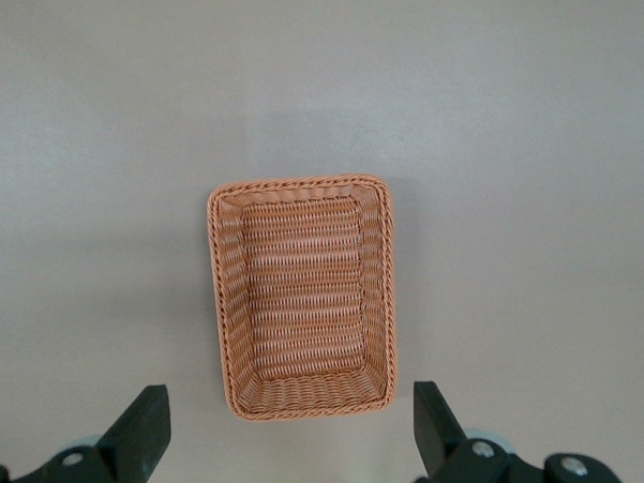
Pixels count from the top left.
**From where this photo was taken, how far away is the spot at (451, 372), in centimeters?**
66.1 cm.

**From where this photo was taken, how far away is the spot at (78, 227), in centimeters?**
60.3 cm.

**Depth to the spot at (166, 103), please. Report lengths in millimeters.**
579 mm.

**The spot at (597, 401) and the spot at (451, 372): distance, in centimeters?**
25.2 cm.

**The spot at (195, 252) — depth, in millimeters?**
615 mm.

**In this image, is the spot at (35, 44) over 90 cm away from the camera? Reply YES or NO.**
NO.

